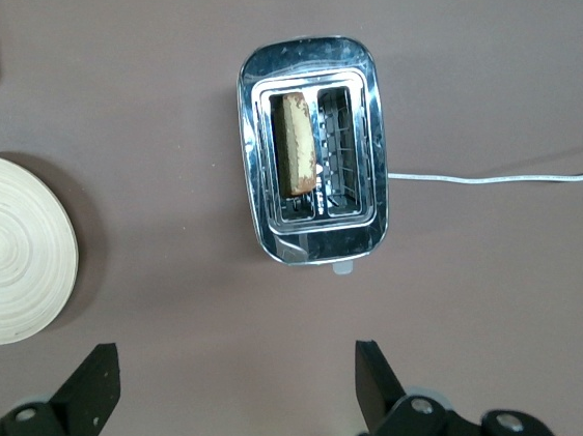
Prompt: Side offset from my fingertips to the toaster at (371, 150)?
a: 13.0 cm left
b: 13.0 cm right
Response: b

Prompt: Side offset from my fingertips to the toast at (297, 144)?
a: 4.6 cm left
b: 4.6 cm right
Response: b

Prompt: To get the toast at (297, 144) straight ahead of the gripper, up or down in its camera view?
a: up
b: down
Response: a

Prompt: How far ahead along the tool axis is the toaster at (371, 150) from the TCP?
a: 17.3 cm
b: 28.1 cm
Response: b

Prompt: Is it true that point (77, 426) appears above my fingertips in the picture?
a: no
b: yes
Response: a

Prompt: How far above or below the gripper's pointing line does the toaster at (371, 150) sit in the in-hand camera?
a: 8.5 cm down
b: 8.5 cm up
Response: b

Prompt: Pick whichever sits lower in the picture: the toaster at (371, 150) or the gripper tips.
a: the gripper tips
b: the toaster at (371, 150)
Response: a

